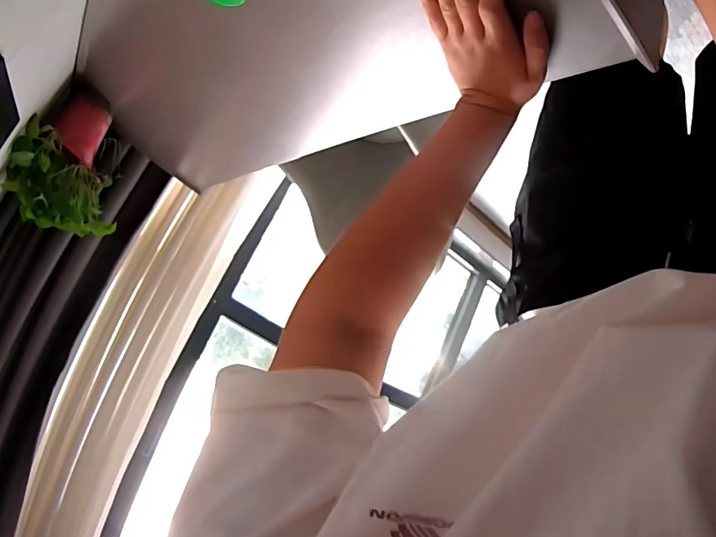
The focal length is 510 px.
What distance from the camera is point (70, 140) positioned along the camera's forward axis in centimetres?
95.8

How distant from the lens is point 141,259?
1396 mm

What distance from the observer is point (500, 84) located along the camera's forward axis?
1.287ft

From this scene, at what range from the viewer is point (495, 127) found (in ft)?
1.392

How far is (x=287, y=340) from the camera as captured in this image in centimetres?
36.9

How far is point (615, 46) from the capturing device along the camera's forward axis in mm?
344

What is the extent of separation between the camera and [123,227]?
52.02 inches

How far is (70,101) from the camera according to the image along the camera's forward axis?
3.285ft

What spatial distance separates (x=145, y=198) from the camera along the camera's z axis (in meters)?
1.361
